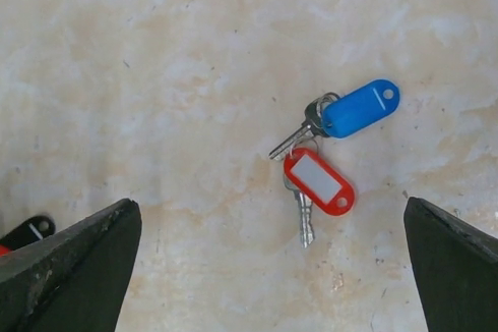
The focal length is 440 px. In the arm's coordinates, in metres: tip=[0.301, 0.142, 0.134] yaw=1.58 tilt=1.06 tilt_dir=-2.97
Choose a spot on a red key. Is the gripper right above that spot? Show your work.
Red key: at (319, 181)
Going straight down, the gripper lands at: (330, 214)
Error right in the image ≈ -0.006 m
Error up in the image ≈ 0.019 m
Image right, in the arm's axes = (cos(yaw), sin(yaw)) = (cos(1.58), sin(1.58)) = (-0.009, 1.000)
Image up, in the arm's axes = (-sin(yaw), cos(yaw)) = (-1.000, -0.009)
Move = error right × image right + error up × image up = -0.006 × (-0.009, 1.000) + 0.019 × (-1.000, -0.009) = (-0.019, -0.006) m
New position = tip + move = (0.301, 0.142) + (-0.019, -0.006) = (0.282, 0.136) m
Length of the move = √((-0.019)² + (-0.006)²) = 0.01992 m
Lined up (within 0.02 m)? 0.01992 < 0.02, so yes
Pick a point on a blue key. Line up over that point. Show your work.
Blue key: at (359, 108)
Going straight down, the gripper lands at: (330, 214)
Error right in the image ≈ 0.020 m
Error up in the image ≈ 0.062 m
Image right, in the arm's axes = (cos(yaw), sin(yaw)) = (cos(1.58), sin(1.58)) = (-0.009, 1.000)
Image up, in the arm's axes = (-sin(yaw), cos(yaw)) = (-1.000, -0.009)
Move = error right × image right + error up × image up = 0.020 × (-0.009, 1.000) + 0.062 × (-1.000, -0.009) = (-0.062, 0.019) m
New position = tip + move = (0.301, 0.142) + (-0.062, 0.019) = (0.239, 0.161) m
Length of the move = √((-0.062)² + 0.019²) = 0.065 m
Lined up before moving (within 0.02 m)? 0.065 ≥ 0.02, so no
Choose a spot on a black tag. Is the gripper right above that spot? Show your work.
Black tag: at (25, 230)
Going straight down, the gripper lands at: (330, 214)
Error right in the image ≈ -0.219 m
Error up in the image ≈ -0.011 m
Image right, in the arm's axes = (cos(yaw), sin(yaw)) = (cos(1.58), sin(1.58)) = (-0.009, 1.000)
Image up, in the arm's axes = (-sin(yaw), cos(yaw)) = (-1.000, -0.009)
Move = error right × image right + error up × image up = -0.219 × (-0.009, 1.000) + (-0.011) × (-1.000, -0.009) = (0.013, -0.219) m
New position = tip + move = (0.301, 0.142) + (0.013, -0.219) = (0.314, -0.077) m
Length of the move = √(0.013² + (-0.219)²) = 0.219 m
Lined up (within 0.02 m)? 0.219 ≥ 0.02, so no
